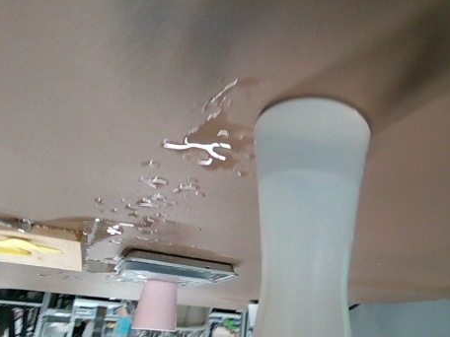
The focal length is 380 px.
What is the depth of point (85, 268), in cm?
90.6
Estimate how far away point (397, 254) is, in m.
0.551
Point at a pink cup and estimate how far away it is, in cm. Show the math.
Position in the image: (156, 313)
Endpoints: (154, 329), (156, 280)
Apparent size = sqrt((156 - 154)^2 + (329 - 280)^2) = 49 px
Actual size: about 8.4 cm
Distance from the camera = focal length * actual size / apparent size = 380 * 8.4 / 49 = 65.1 cm
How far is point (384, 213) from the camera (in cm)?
38.2
